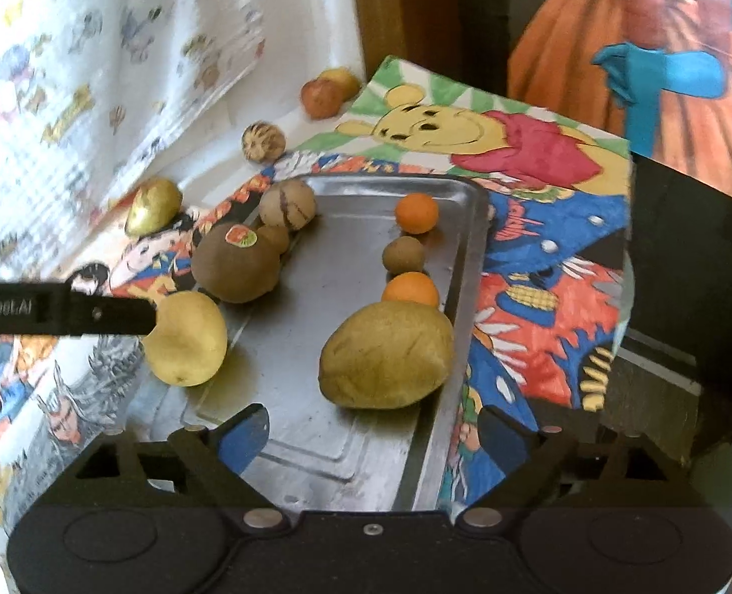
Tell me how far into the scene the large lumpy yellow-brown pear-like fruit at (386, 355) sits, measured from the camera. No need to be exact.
6 inches.
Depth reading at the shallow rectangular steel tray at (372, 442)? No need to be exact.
7 inches.
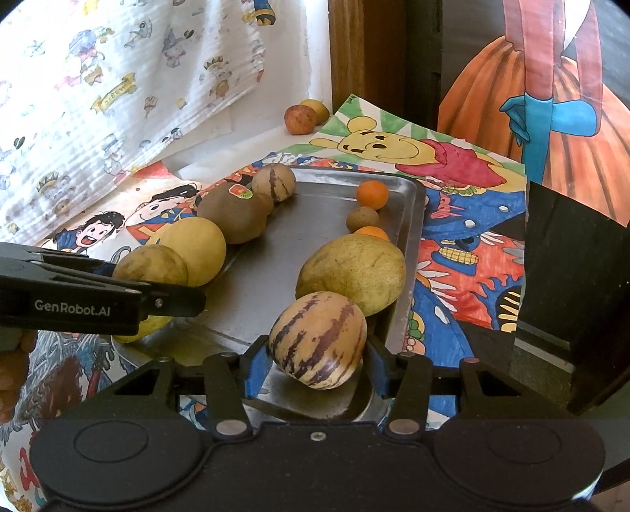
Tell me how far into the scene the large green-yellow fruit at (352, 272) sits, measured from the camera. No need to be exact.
6 inches.
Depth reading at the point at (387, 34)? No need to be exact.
19 inches.
